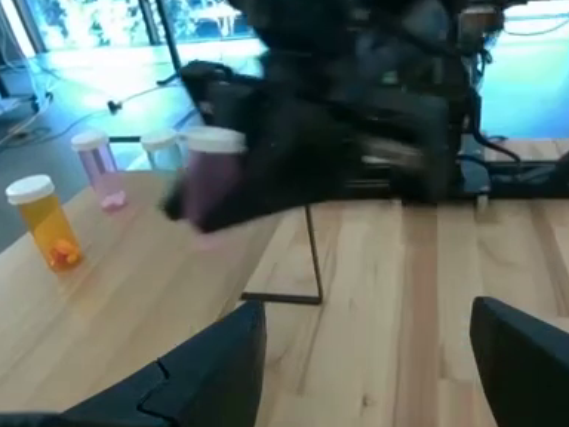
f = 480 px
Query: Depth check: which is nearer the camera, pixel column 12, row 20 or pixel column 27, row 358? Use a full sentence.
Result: Between pixel column 12, row 20 and pixel column 27, row 358, the lens is nearest to pixel column 27, row 358.
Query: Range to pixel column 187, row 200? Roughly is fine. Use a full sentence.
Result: In this image, the depth of pixel column 187, row 200 is roughly 248 mm.
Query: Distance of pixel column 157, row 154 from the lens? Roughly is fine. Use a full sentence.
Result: In this image, the depth of pixel column 157, row 154 is roughly 416 mm.
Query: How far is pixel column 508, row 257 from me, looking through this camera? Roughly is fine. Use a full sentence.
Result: The z-distance from the camera to pixel column 508, row 257 is 506 mm.
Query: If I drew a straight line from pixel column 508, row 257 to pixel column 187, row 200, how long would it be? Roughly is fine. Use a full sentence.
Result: As the crow flies, pixel column 508, row 257 to pixel column 187, row 200 is 396 mm.
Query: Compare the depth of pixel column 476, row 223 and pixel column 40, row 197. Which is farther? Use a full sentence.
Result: Of pixel column 476, row 223 and pixel column 40, row 197, the more distant from the viewpoint is pixel column 476, row 223.
